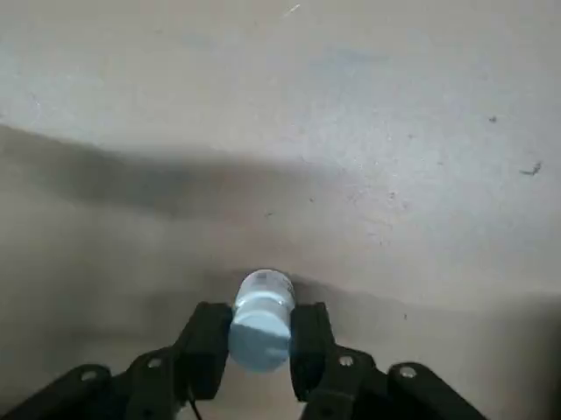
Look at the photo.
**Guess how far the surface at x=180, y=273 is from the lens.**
20.2 centimetres

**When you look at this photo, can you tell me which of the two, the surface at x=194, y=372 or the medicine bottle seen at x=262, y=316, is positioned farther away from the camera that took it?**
the medicine bottle seen at x=262, y=316

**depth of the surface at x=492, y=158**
18.9 centimetres

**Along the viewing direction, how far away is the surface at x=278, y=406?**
21.1 centimetres

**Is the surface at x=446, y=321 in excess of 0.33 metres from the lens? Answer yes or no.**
no

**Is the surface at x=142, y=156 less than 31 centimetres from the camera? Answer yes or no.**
yes

